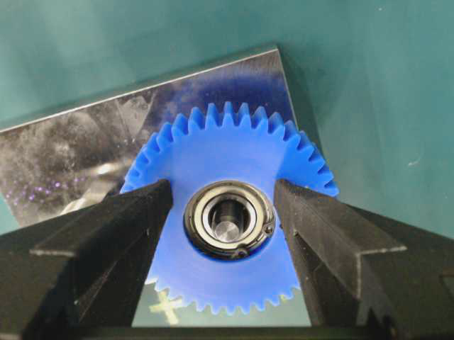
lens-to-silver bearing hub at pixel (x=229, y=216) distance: 16.4 centimetres
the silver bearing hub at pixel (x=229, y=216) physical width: 3.3 centimetres
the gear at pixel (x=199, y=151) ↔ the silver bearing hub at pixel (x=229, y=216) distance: 2.5 centimetres
